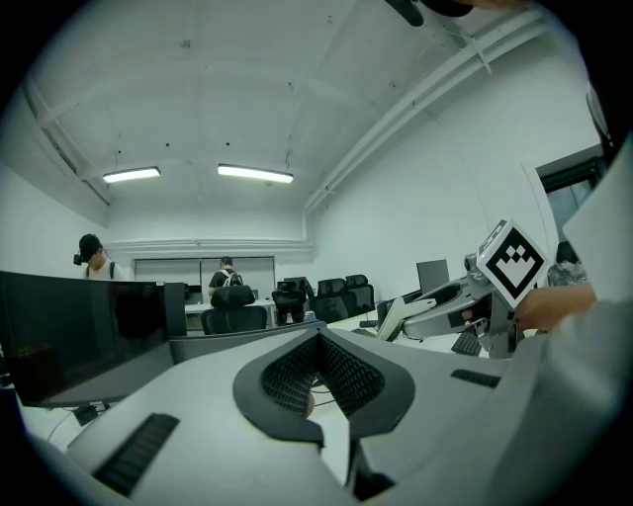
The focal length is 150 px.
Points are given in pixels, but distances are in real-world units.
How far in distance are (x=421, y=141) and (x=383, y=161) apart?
641 mm

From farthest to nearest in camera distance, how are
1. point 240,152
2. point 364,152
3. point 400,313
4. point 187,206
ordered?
point 187,206 → point 240,152 → point 364,152 → point 400,313

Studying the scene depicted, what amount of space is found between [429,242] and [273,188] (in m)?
3.230

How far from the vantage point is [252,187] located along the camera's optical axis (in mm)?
3099

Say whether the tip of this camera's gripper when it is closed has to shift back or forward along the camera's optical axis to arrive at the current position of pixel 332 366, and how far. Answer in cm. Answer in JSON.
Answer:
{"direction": "back", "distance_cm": 2.4}

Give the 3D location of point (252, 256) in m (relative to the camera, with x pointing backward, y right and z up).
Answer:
(-3.564, -1.583, -0.053)

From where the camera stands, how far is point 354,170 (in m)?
2.469

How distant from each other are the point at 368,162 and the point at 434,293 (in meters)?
2.606

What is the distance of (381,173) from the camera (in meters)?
1.972

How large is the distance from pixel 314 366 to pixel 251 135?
2914mm

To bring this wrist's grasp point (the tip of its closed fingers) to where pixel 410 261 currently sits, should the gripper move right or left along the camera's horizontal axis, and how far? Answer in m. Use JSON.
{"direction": "right", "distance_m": 1.161}

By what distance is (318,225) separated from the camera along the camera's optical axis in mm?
3655

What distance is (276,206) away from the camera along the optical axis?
11.475 ft

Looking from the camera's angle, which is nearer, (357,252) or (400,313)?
(400,313)

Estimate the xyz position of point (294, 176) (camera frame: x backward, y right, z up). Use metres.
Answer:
(-2.990, -0.470, 1.690)

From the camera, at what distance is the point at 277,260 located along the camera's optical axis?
370.3cm

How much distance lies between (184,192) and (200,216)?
800mm

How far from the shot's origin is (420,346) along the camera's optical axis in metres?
0.649

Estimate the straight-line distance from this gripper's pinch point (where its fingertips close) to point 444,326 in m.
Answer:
0.149

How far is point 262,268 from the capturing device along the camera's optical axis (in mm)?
3618

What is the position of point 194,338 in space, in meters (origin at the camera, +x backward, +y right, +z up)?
(-0.410, -0.442, -0.307)

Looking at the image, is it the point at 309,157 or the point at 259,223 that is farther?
the point at 259,223

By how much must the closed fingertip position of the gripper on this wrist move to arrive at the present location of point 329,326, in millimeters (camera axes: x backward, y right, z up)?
(-1113, 113, -579)

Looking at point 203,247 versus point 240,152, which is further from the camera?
point 203,247

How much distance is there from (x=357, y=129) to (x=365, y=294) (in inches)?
103.65

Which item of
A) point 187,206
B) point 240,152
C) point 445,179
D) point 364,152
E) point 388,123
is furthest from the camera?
point 187,206

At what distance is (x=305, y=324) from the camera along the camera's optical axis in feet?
1.942
